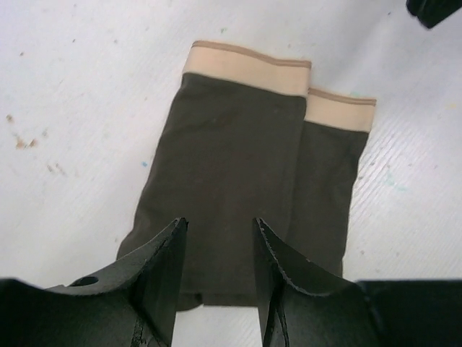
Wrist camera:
the beige waistband at column 232, row 63 span: 124 mm
the beige waistband at column 232, row 63 z-depth: 283 mm
camera range to the dark brown underwear at column 225, row 163: 269 mm
